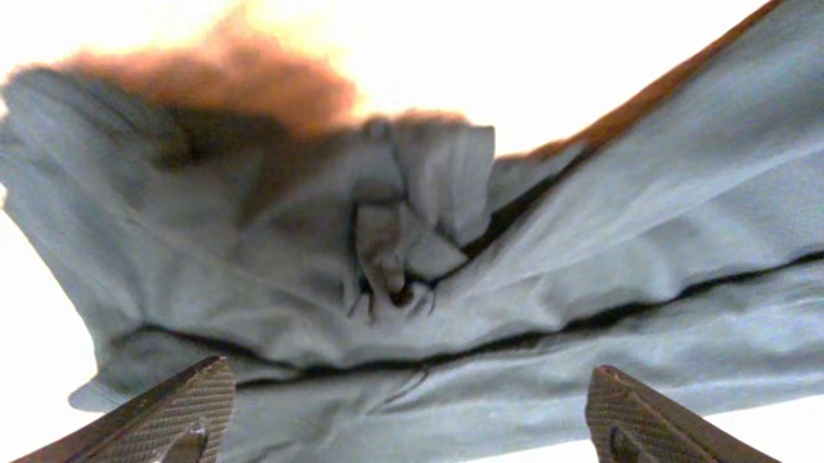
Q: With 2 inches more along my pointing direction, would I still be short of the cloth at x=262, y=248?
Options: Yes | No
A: Yes
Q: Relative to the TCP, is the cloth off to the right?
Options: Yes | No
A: No
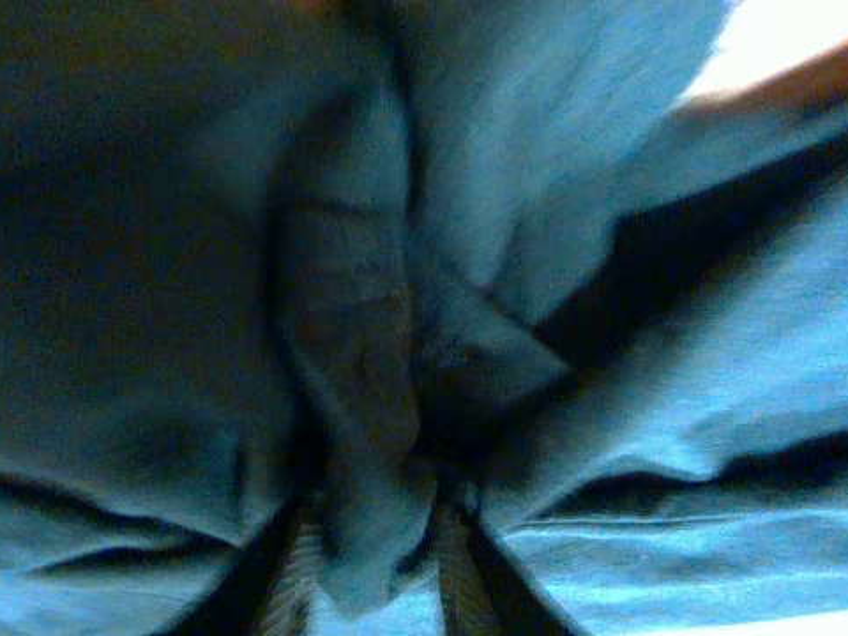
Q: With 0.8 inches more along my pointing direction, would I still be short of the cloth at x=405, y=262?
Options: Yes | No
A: Yes
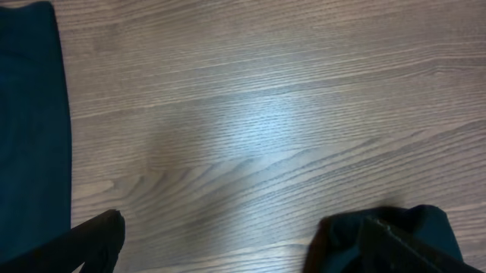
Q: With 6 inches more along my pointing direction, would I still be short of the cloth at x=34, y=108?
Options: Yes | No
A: Yes
